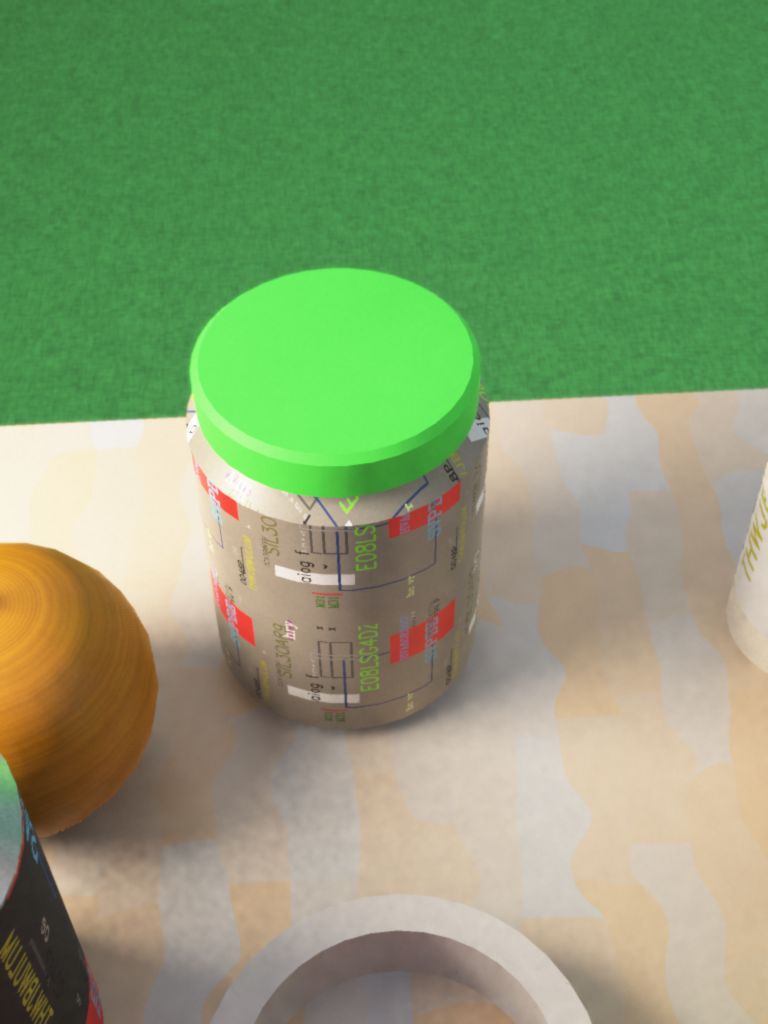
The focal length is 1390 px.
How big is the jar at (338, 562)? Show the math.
Actual span ≈ 13.2 cm
Edge pixels: (338, 269), (338, 728)
Span in pixels = 728 - 269 = 459 px
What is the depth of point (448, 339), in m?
0.355
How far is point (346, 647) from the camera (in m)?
0.377
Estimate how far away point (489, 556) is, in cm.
45.8
